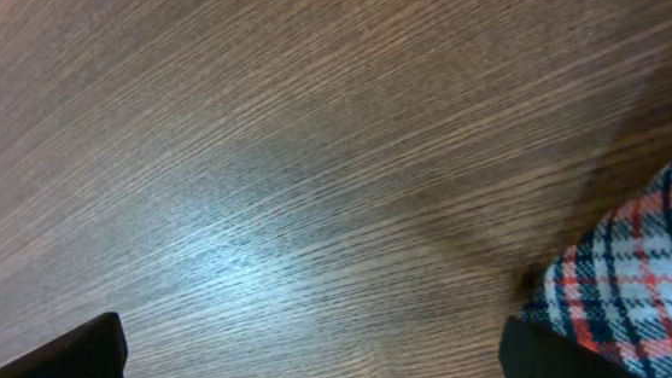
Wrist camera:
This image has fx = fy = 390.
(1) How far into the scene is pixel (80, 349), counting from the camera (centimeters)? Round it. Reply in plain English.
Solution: It's 7 cm away.
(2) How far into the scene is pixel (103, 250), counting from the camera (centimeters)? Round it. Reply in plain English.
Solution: It's 22 cm away.
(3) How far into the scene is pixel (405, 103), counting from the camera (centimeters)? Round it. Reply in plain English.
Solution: It's 15 cm away.
